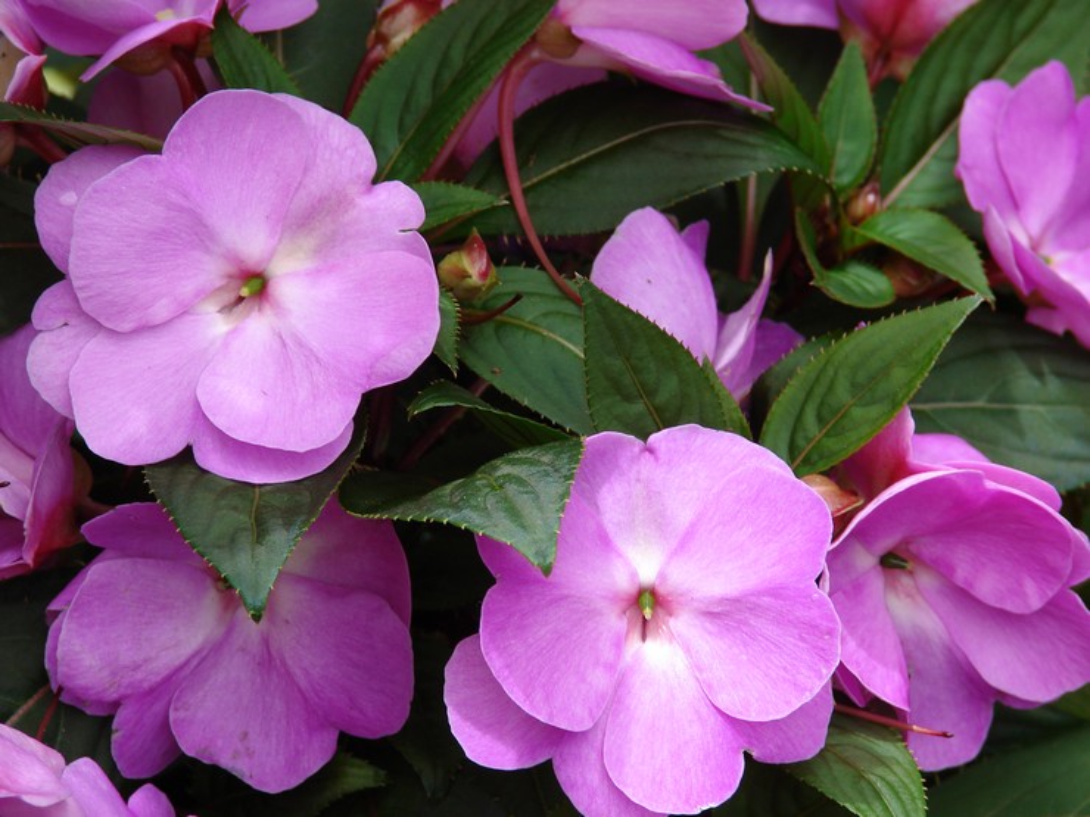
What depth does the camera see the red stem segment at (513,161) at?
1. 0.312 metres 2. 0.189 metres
1.
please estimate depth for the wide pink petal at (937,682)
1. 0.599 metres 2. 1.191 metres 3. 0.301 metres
3.
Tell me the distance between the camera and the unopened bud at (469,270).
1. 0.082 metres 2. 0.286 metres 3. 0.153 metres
2.
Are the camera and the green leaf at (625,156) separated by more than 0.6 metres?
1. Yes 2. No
2.
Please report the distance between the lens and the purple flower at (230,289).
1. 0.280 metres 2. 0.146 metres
1.
